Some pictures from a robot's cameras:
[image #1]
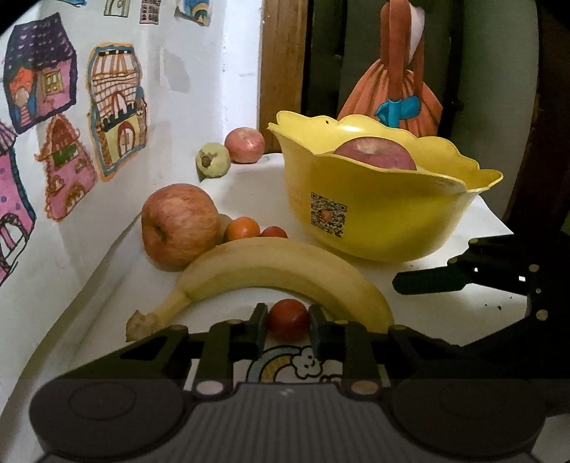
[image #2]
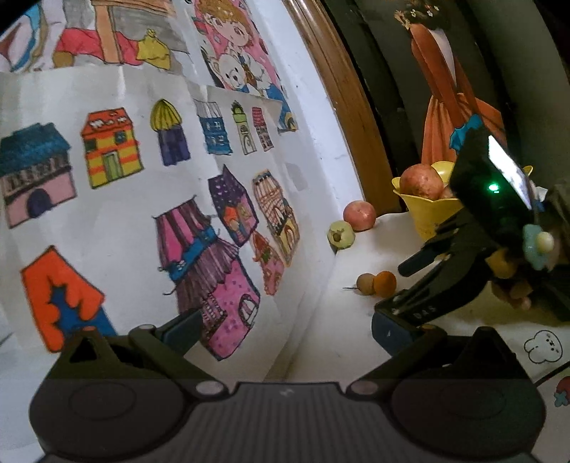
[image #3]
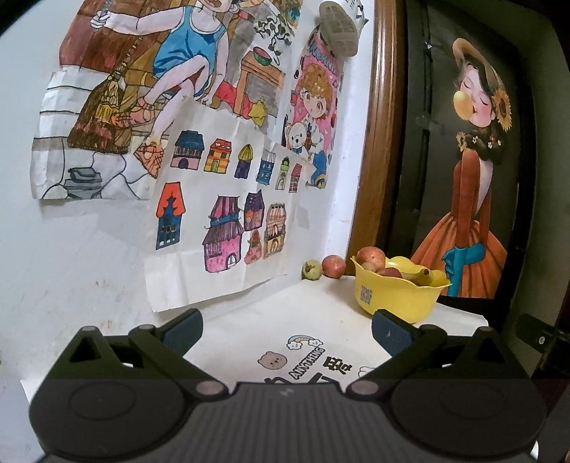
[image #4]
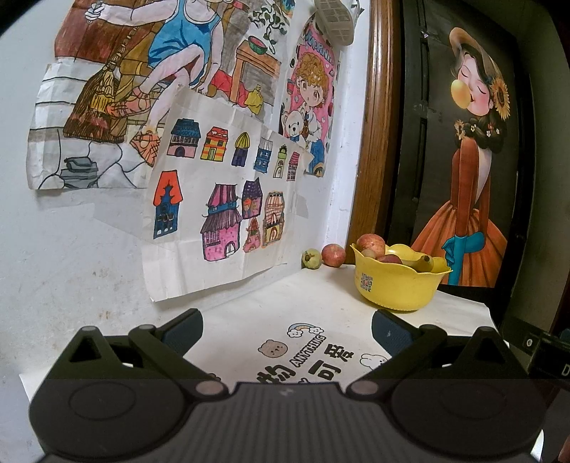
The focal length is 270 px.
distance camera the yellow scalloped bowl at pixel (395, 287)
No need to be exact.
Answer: 17 in
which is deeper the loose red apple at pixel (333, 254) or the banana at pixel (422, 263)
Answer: The loose red apple
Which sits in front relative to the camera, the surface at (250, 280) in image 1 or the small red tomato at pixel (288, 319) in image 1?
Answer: The small red tomato at pixel (288, 319) in image 1
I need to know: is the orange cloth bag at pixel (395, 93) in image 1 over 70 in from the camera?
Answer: No
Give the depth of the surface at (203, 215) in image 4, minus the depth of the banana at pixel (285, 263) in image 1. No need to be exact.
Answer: 7 in
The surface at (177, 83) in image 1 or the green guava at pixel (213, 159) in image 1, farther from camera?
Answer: The green guava at pixel (213, 159) in image 1
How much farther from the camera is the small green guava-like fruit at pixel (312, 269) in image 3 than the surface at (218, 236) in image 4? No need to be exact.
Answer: 11 in
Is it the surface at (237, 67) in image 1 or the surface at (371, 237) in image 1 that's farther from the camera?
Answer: The surface at (237, 67) in image 1
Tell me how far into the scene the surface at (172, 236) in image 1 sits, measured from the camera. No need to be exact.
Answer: 7 in
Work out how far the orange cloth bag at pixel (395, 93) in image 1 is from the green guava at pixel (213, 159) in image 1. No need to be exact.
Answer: 29 in
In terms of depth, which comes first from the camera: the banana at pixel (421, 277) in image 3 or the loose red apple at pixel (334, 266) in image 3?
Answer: The banana
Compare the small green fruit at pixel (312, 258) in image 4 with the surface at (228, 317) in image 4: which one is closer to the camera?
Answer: The surface at (228, 317) in image 4
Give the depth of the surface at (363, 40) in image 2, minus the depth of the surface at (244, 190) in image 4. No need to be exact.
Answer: 8 in
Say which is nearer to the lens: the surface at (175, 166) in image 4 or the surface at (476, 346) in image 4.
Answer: The surface at (476, 346) in image 4
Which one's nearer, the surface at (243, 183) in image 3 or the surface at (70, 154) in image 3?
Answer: The surface at (70, 154) in image 3
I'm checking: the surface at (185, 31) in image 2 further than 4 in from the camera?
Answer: Yes
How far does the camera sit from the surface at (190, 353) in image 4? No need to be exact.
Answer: 11 in
